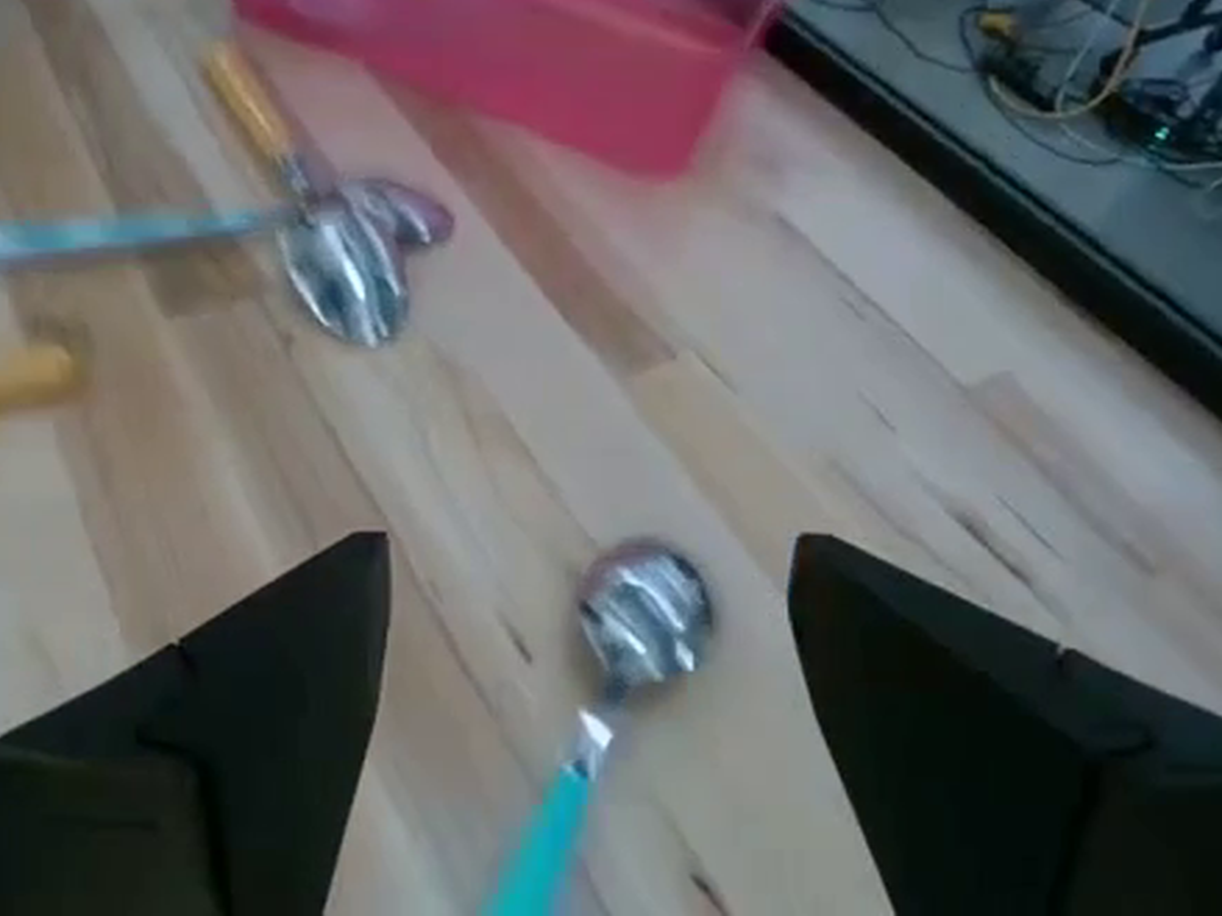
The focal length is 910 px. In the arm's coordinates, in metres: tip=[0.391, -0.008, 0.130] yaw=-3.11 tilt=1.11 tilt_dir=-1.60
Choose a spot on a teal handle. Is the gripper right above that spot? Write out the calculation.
Teal handle: pixel (538, 870)
Spot straight below the gripper: (481, 892)
Offset right in the image ≈ 0.013 m
Offset up in the image ≈ 0.005 m
Image right, in the arm's axes = (cos(yaw), sin(yaw)) = (cos(-3.11), sin(-3.11)) = (-1.000, -0.032)
Image up, in the arm's axes = (-sin(yaw), cos(yaw)) = (0.032, -1.000)
Move = offset right × image right + offset up × image up = 0.013 × (-1.000, -0.032) + 0.005 × (0.032, -1.000) = (-0.013, -0.005) m
Target = tip + move = (0.391, -0.008) + (-0.013, -0.005) = (0.378, -0.013) m
Distance to move = √((-0.013)² + (-0.005)²) = 0.014 m
Lined up (within 0.02 m)? 0.014 < 0.02, so yes
